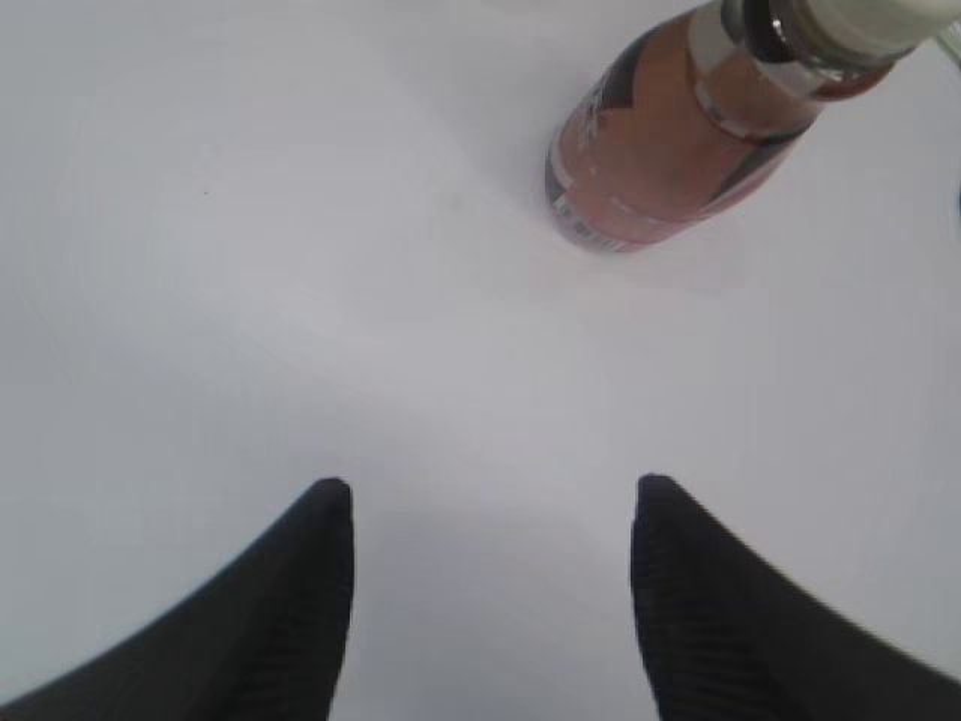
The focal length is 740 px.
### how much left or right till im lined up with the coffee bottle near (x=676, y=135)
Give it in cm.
Centering the tool tip on the coffee bottle near (x=676, y=135) calls for a sideways translation of 4.7 cm right.

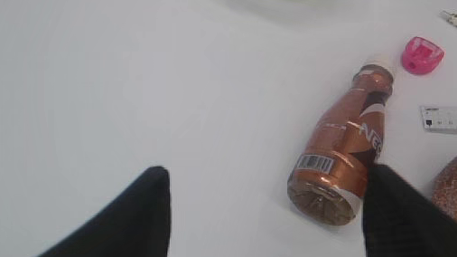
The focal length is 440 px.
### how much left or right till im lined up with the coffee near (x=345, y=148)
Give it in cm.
Centering the tool tip on the coffee near (x=345, y=148) calls for a sideways translation of 6.2 cm right.

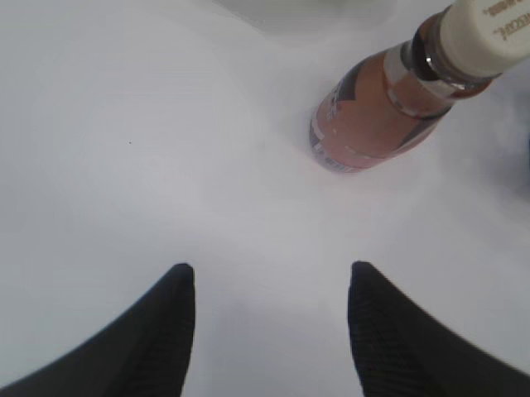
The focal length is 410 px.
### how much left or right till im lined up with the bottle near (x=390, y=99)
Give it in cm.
Centering the tool tip on the bottle near (x=390, y=99) calls for a sideways translation of 5.5 cm right.

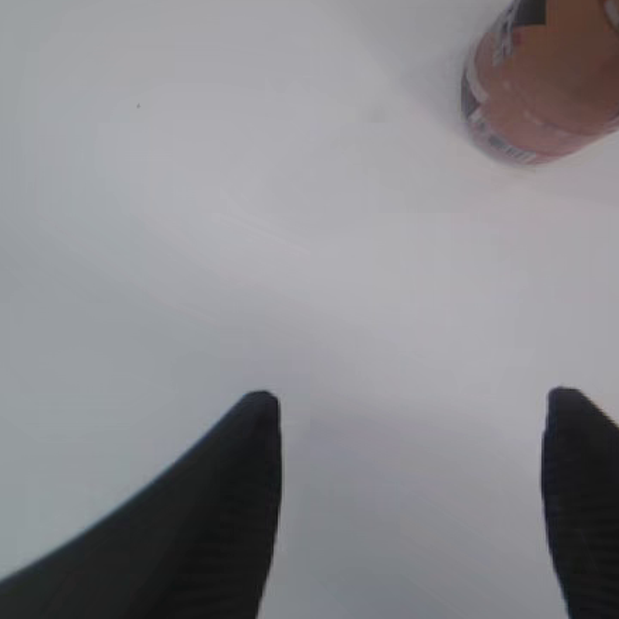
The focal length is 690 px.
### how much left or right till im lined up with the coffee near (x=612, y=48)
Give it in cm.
Centering the tool tip on the coffee near (x=612, y=48) calls for a sideways translation of 5.2 cm right.

